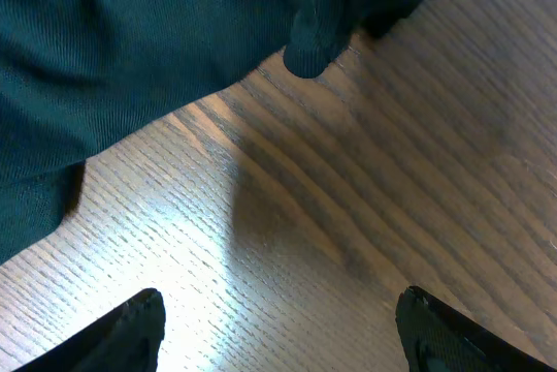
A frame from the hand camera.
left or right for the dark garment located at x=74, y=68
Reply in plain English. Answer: Going by the photo, left.
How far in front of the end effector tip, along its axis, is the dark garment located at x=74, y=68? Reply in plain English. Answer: Roughly 5.6 centimeters.
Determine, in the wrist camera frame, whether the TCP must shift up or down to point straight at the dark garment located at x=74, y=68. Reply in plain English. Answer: The answer is up.
